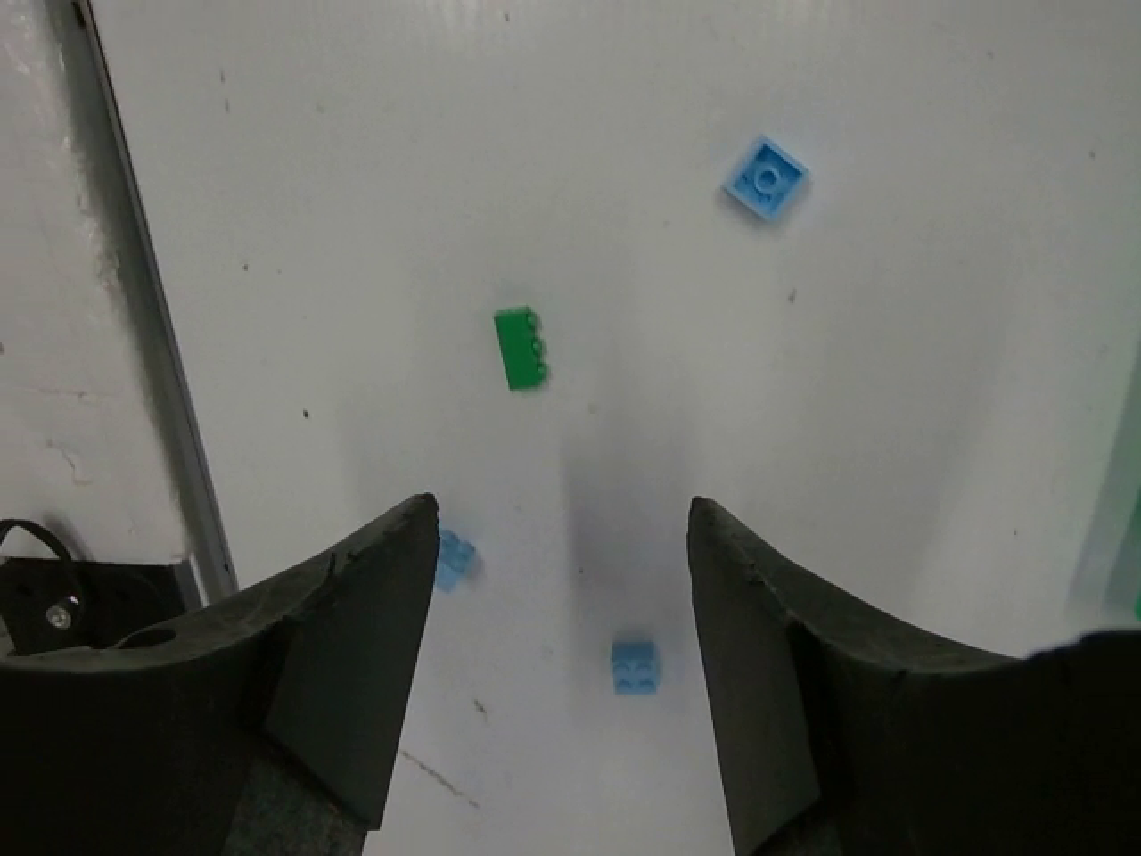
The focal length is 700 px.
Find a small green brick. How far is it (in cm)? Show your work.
Pixel: (517, 325)
Opposite edges: (514, 309), (529, 388)
Size in the image = √((529 − 514)² + (388 − 309)²) = 80 px
Physical size ≈ 2.5 cm
Depth = focal length × physical size ÷ size in the image = 700 × 2.5 ÷ 80 = 21.9 cm
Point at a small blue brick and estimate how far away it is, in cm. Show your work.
Pixel: (457, 553)
Opposite edges: (452, 588), (458, 535)
Size in the image = √((458 − 452)² + (588 − 535)²) = 53 px
Physical size ≈ 1.9 cm
Depth = focal length × physical size ÷ size in the image = 700 × 1.9 ÷ 53 = 25.1 cm
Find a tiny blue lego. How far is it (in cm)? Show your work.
Pixel: (767, 179)
Opposite edges: (747, 205), (787, 153)
Size in the image = √((787 − 747)² + (205 − 153)²) = 66 px
Physical size ≈ 1.6 cm
Depth = focal length × physical size ÷ size in the image = 700 × 1.6 ÷ 66 = 17.0 cm
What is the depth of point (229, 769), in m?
0.07
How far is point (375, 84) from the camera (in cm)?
19.1
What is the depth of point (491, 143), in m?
0.19
